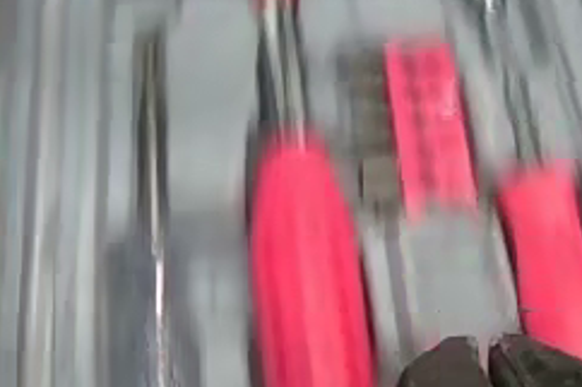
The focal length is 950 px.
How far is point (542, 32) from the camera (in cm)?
22.9
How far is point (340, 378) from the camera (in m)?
0.174
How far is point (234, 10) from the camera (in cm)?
21.7
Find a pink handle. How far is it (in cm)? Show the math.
Location: (309, 280)
Opposite edges: (263, 386), (373, 375)
Apparent size = √((373 − 263)² + (386 − 375)²) = 111 px
Physical size ≈ 2.0 cm
Distance from the camera = focal length × physical size ÷ apparent size = 950 × 2.0 ÷ 111 = 17.1 cm
